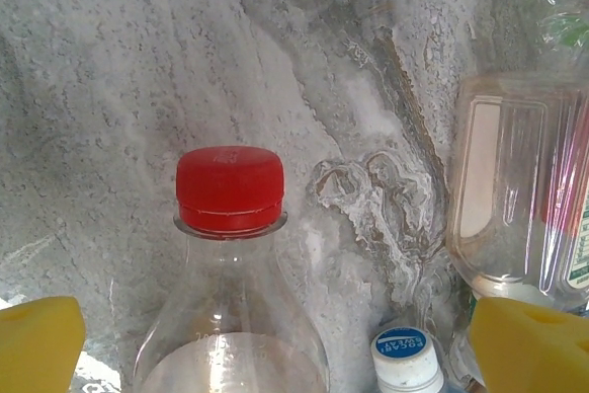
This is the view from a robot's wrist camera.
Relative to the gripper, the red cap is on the left.
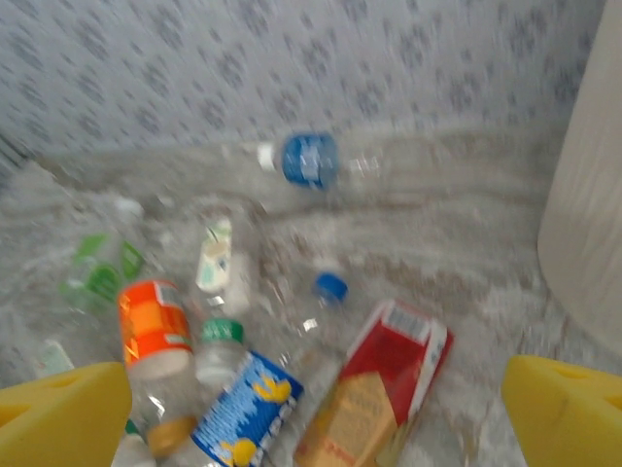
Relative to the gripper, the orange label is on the left.
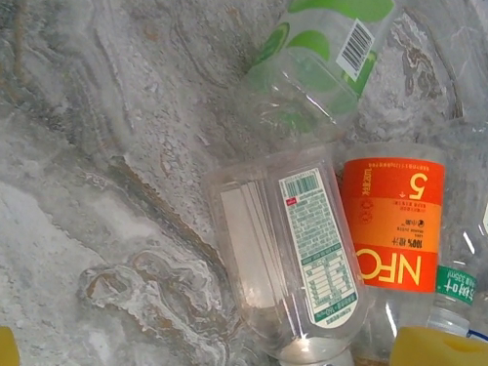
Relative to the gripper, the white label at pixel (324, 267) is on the right.
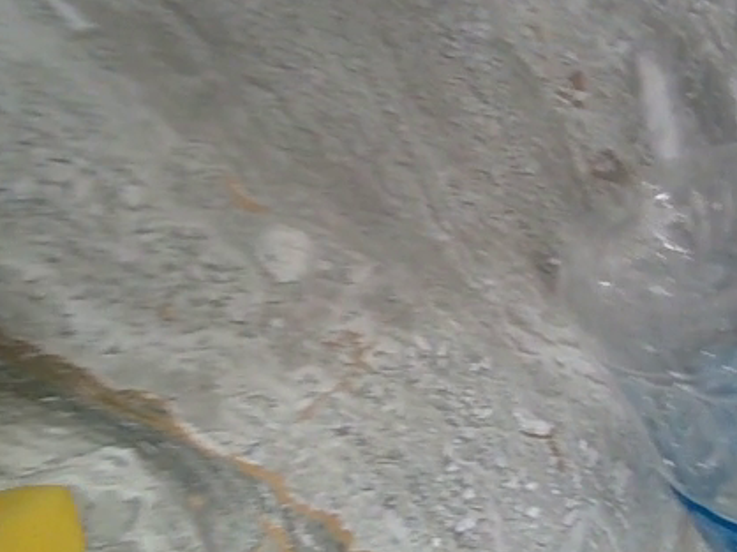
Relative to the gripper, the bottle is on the right.
